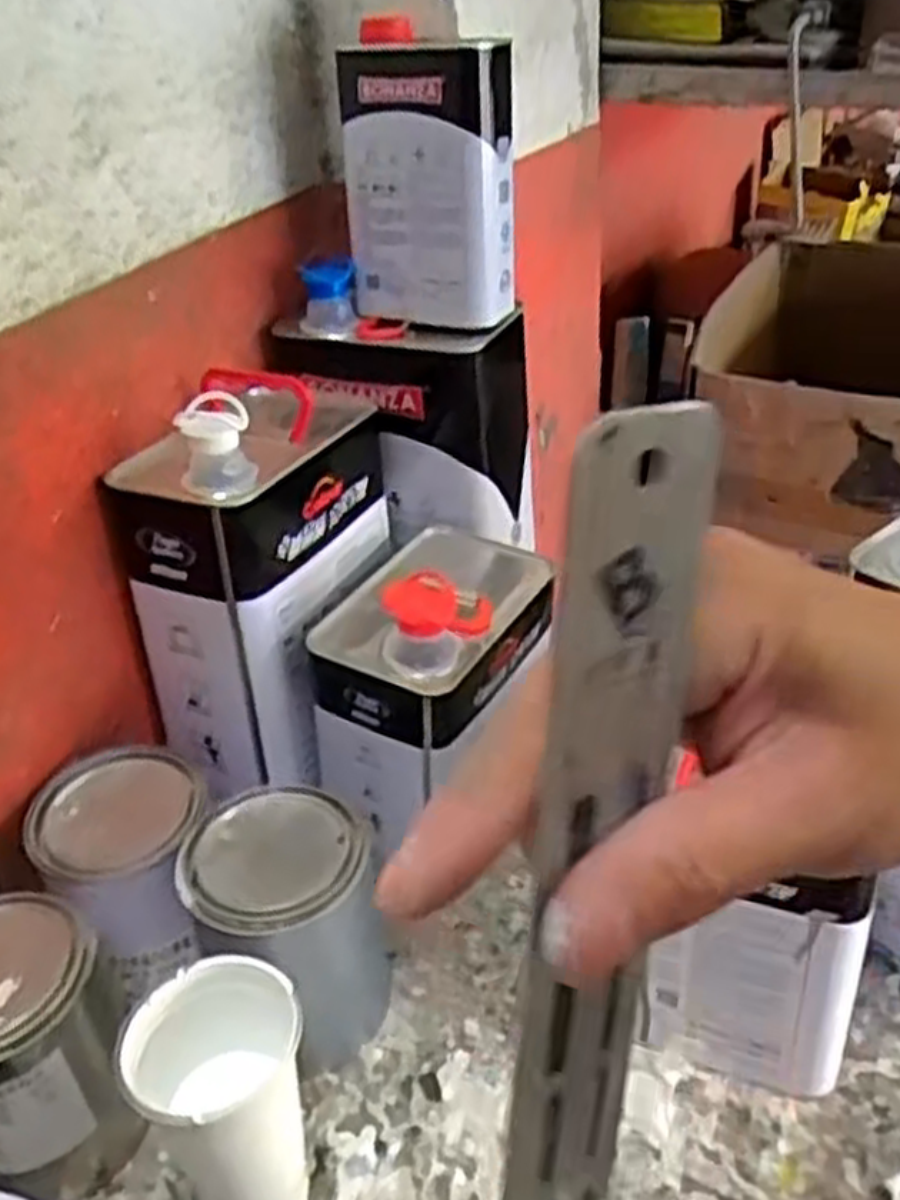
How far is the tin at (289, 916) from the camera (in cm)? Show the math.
Opposite edges: (308, 788), (308, 1075)
Physical span ≈ 17.0 cm
Span in pixels = 1075 − 788 = 287 px
Focal length ≈ 1100 px
Depth = focal length × physical span / span in pixels = 1100 × 17.0 / 287 = 65.2 cm
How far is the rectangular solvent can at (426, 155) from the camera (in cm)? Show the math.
Opposite edges: (404, 18), (408, 324)
Physical span ≈ 20.3 cm
Span in pixels = √((408 − 404)² + (324 − 18)²) = 306 px
Depth = focal length × physical span / span in pixels = 1100 × 20.3 / 306 = 73.0 cm
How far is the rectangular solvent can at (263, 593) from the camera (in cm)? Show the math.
Opposite edges: (247, 390), (244, 790)
Physical span ≈ 27.4 cm
Span in pixels = √((247 − 244)² + (790 − 390)²) = 400 px
Depth = focal length × physical span / span in pixels = 1100 × 27.4 / 400 = 75.3 cm
